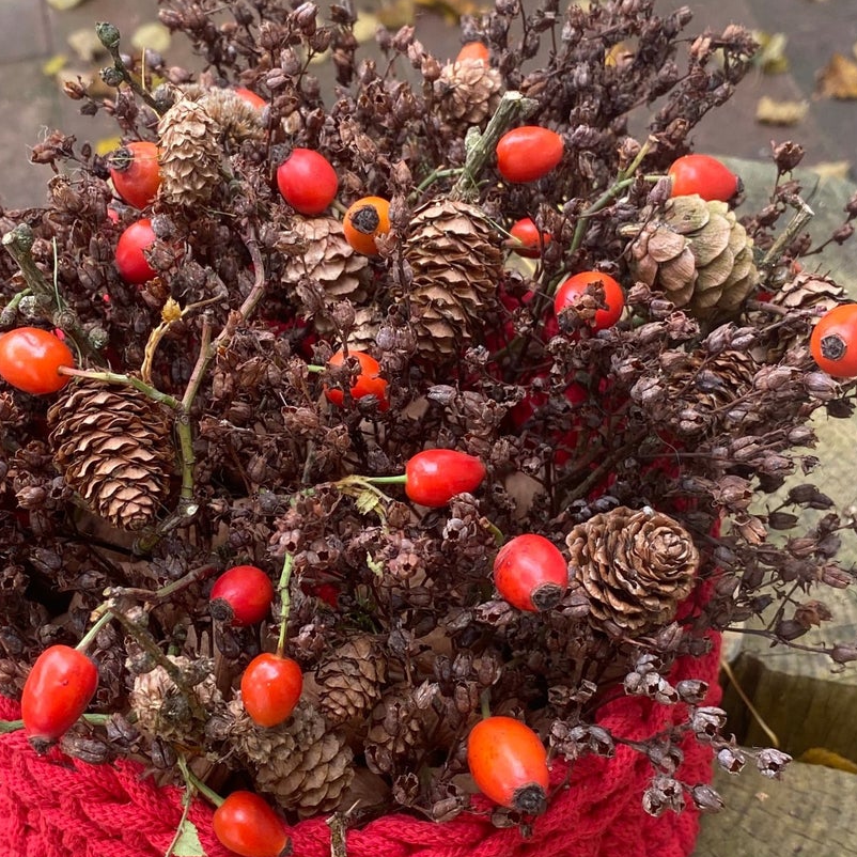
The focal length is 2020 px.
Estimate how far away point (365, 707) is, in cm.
45.0
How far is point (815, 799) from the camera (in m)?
0.562
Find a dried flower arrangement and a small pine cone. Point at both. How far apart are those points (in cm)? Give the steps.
Dried flower arrangement: pixel (356, 427), depth ≈ 45.3 cm
Small pine cone: pixel (451, 275), depth ≈ 45.0 cm
Offset in the image plane ≈ 4.0 cm
Depth offset = 45.3 - 45.0 = 0.3 cm
Distance = √(offset in the image plane² + depth offset²) = √(4.0² + 0.3²) = 4.0 cm
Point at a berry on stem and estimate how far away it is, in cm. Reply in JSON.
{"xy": [509, 764], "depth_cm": 42.1}
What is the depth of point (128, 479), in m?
0.436
